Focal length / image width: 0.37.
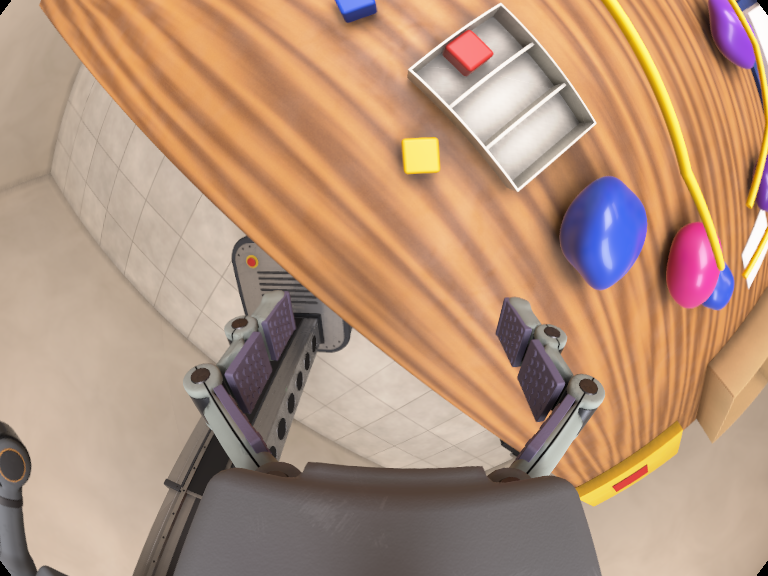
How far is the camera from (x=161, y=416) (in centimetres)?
101.6

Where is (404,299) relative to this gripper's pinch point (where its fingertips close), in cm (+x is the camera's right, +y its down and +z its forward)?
(1.9, 0.2, 21.5)

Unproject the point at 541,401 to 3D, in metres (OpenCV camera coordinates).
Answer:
(0.058, 0.042, 0.087)

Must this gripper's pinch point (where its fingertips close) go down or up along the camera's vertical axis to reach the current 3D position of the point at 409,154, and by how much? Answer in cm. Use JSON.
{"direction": "up", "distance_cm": 13.9}

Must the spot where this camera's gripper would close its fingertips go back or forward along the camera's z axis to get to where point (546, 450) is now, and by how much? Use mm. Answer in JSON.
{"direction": "back", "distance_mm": 79}

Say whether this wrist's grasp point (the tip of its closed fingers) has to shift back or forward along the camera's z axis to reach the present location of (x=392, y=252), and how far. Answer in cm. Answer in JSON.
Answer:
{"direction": "forward", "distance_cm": 18.7}

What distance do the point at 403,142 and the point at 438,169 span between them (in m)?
0.042

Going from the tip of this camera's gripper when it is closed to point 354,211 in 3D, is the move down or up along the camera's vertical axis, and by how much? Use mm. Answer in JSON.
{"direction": "up", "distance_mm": 97}

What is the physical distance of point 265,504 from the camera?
36 mm

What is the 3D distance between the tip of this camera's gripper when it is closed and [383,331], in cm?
24.4

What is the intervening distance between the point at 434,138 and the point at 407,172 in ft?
0.141

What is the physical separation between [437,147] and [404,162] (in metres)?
0.035

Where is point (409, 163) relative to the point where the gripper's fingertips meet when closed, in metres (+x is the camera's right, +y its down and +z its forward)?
(0.018, -0.131, 0.113)

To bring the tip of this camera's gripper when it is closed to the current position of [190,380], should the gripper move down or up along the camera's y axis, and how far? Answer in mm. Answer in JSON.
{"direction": "down", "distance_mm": 19}

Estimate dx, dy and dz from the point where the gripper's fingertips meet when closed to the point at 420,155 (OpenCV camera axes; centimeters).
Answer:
(2.8, -13.8, 10.9)

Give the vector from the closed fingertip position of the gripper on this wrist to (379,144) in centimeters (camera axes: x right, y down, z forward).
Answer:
(-1.1, -16.2, 13.0)

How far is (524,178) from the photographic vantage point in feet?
0.832

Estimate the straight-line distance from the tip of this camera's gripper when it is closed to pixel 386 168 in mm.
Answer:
199

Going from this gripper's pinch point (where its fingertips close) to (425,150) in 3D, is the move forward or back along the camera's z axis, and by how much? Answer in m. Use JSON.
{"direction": "forward", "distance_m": 0.106}

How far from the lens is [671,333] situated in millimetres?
361
